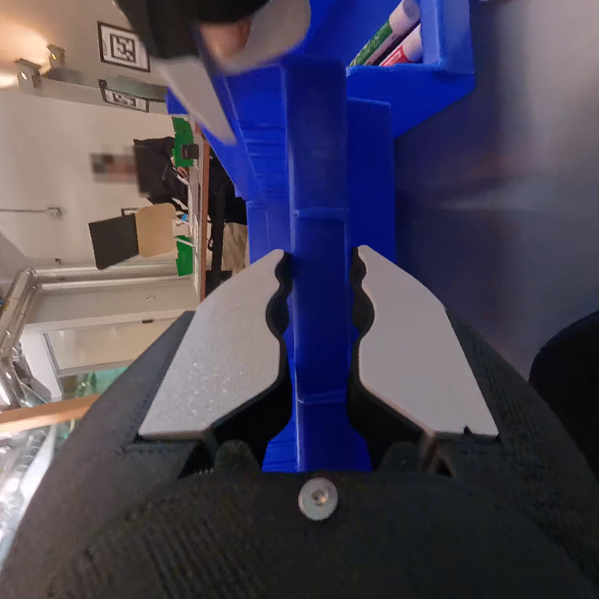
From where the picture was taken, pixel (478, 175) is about 0.207 m away.
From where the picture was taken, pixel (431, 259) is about 0.255 m away.
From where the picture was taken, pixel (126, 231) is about 1.925 m away.
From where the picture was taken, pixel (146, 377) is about 0.077 m away.
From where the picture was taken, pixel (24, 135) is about 3.750 m away.
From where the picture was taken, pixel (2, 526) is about 4.349 m away.
